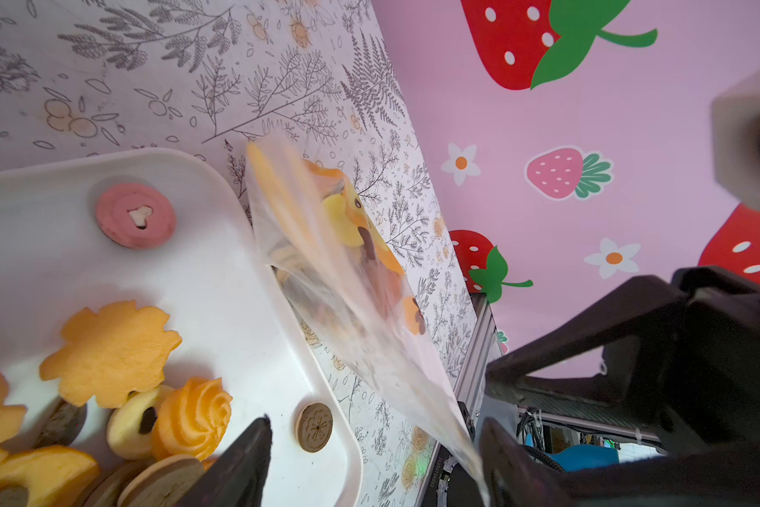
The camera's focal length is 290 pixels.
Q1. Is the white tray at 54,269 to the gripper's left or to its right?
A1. Left

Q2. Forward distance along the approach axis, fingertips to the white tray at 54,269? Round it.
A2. About 5 cm

